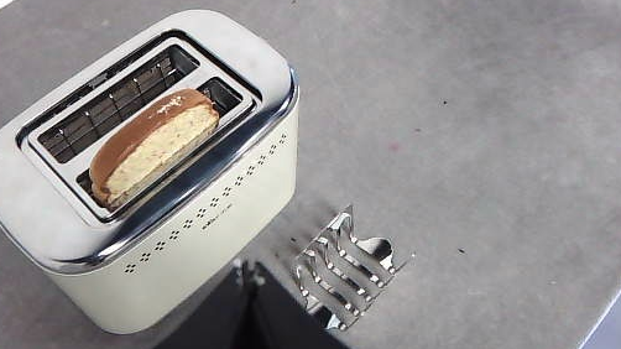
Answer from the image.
**Question:** What is the real-world size of the bread at its longest in meters?
**Answer:** Approx. 0.110 m.

**Question:** please estimate depth for the bread
Answer in meters.
**Answer:** Approx. 0.418 m.

**Question:** How far are the bread near x=178, y=123 and the toaster near x=131, y=260 from each other in meters?
**Answer:** Approx. 0.107 m.

**Question:** Find the true width of the bread. Answer in meters.
**Answer:** Approx. 0.044 m.

**Question:** What's the minimum gripper opening that fits around the toaster in meters?
**Answer:** Approx. 0.249 m.

